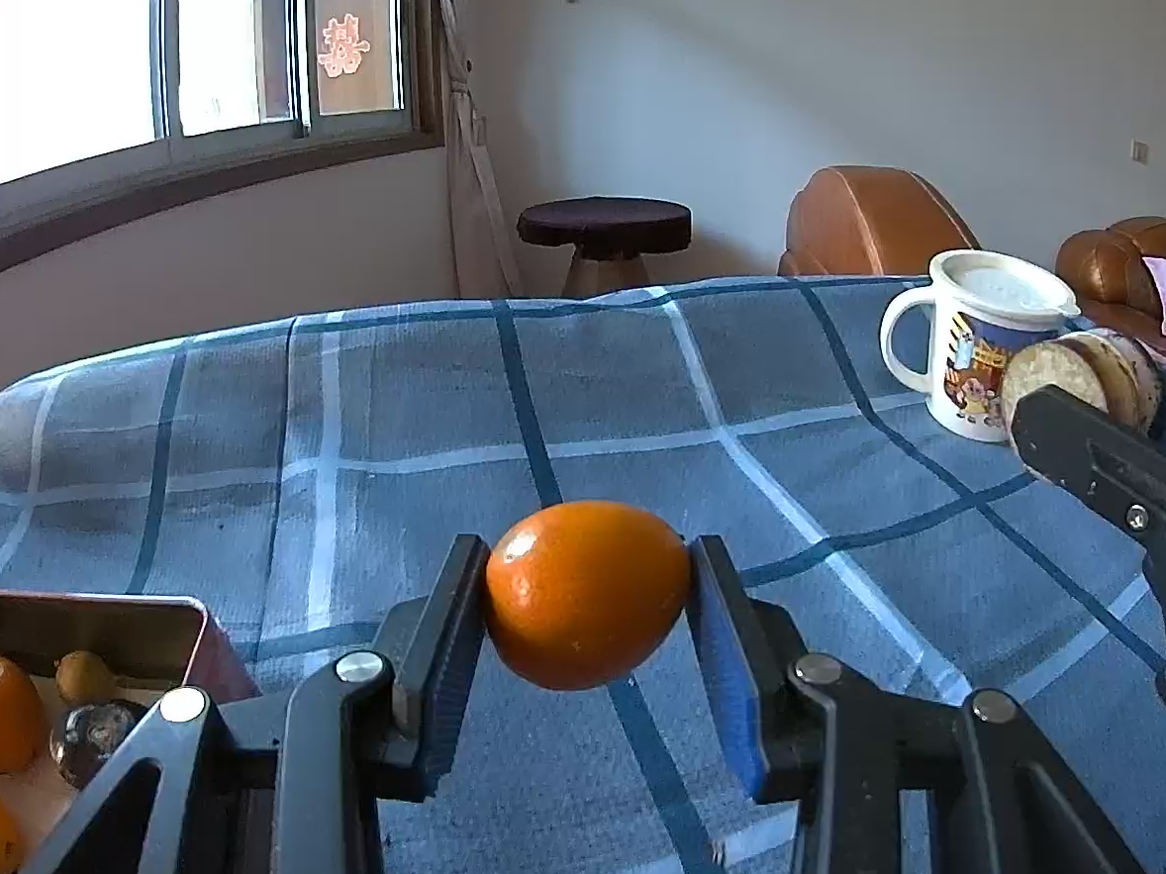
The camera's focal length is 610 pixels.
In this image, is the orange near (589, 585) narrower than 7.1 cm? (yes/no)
Yes
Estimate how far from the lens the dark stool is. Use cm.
199
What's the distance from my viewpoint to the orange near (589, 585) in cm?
10
